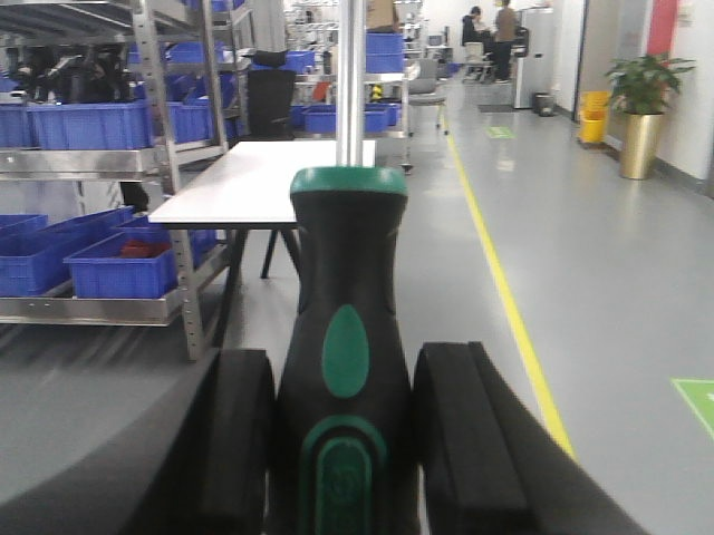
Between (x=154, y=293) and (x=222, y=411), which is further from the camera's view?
(x=154, y=293)

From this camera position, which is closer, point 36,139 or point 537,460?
point 537,460

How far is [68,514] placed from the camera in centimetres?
6.1

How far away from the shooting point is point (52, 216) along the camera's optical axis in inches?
117.31

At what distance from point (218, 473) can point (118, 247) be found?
89.90 inches

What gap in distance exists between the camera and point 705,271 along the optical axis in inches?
107.97

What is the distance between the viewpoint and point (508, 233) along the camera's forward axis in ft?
10.633

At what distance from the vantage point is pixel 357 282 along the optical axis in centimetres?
10.9

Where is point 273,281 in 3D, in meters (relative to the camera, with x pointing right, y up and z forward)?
(-0.351, -0.181, 2.724)

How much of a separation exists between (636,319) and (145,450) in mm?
2597

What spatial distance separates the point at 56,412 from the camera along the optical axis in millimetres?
1849

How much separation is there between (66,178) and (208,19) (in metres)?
0.882

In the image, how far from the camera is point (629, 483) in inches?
60.35

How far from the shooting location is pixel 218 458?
8.3 cm

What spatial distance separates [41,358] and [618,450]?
2.061 meters

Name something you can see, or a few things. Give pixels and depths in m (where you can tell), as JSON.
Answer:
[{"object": "potted plant", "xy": [638, 84]}, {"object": "screwdriver", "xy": [347, 336], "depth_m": 0.103}]

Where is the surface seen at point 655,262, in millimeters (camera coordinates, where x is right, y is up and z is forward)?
(1587, -89, 2837)

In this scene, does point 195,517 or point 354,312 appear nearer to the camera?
point 195,517
